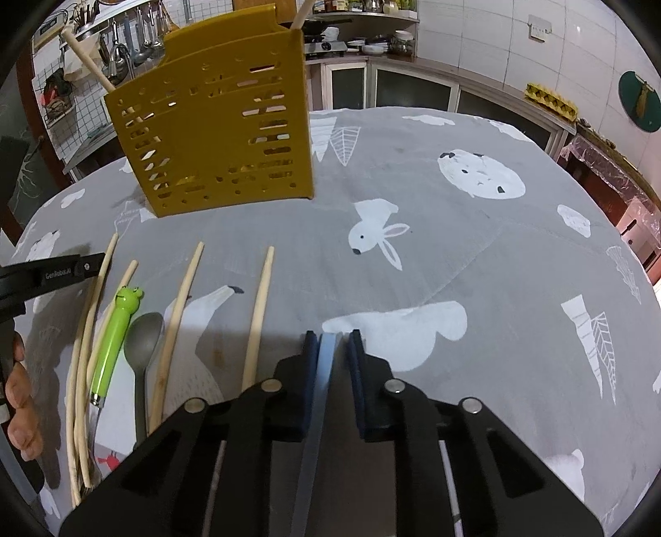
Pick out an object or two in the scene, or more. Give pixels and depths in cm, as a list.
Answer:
- grey printed tablecloth (455, 248): 15.9 cm
- flat pale-blue utensil handle (324, 372): 11.2 cm
- green frog-handled utensil (118, 331): 12.0 cm
- yellow slotted utensil holder (215, 136): 14.7 cm
- metal spoon (143, 343): 11.8 cm

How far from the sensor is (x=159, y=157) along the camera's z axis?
0.489 ft

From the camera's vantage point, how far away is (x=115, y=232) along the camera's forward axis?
0.184m

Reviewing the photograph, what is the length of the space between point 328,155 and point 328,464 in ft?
0.810

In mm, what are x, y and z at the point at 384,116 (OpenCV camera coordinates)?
(72, -209, 293)

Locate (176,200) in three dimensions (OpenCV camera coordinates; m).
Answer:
(-0.133, -0.061, 0.184)

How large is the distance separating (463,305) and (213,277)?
0.154m

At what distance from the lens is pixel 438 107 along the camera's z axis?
97.1 cm

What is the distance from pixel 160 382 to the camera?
0.106m

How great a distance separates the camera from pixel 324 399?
0.105 meters

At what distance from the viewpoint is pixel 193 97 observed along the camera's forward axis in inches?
4.71

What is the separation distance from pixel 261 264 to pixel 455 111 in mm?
1233

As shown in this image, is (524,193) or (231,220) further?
(524,193)

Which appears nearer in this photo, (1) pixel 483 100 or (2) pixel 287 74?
(2) pixel 287 74

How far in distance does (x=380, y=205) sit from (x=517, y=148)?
297mm

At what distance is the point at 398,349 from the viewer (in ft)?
0.397

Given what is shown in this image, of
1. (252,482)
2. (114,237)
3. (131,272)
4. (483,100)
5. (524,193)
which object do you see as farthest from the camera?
(483,100)

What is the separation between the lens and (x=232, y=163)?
0.548ft
